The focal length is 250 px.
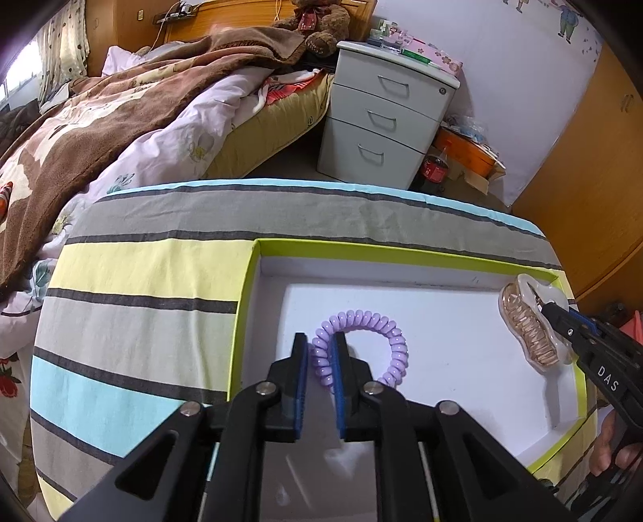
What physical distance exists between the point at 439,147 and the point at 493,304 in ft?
3.143

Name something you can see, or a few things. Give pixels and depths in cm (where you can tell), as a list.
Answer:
- purple spiral hair tie (385,325)
- brown blanket (100,120)
- striped cloth (140,281): 13.4 cm

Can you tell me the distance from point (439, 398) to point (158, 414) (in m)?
0.162

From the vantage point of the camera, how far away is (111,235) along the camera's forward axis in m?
0.147

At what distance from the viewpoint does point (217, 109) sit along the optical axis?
37.5 centimetres

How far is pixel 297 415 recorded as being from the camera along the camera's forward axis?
67 mm

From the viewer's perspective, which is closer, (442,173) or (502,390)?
(502,390)

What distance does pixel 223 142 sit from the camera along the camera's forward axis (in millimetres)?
447

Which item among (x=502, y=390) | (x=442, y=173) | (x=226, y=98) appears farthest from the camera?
(x=442, y=173)

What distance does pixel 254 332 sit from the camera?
128 millimetres

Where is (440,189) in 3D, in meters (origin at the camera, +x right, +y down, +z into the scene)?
(0.575, -0.406, 1.006)

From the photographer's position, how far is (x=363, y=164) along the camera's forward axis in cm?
88.4

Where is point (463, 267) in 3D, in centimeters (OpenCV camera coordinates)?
(10.1, -0.6, 15.1)

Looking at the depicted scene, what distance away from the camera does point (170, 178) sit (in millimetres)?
324

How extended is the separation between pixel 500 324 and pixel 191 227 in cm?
25.0

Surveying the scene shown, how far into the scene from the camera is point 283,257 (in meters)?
0.136

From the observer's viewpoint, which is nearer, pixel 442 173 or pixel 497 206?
pixel 442 173

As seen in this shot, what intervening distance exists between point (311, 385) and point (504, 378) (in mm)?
146
